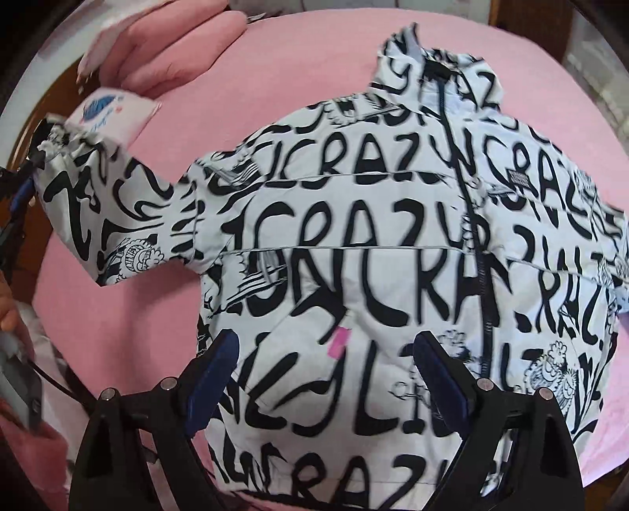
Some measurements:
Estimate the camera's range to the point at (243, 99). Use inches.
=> 17.6
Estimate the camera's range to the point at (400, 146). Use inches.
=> 11.6
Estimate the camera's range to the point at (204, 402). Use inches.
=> 2.7
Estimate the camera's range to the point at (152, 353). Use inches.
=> 11.7
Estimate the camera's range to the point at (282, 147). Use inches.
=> 13.3
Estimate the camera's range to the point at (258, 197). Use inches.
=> 12.3
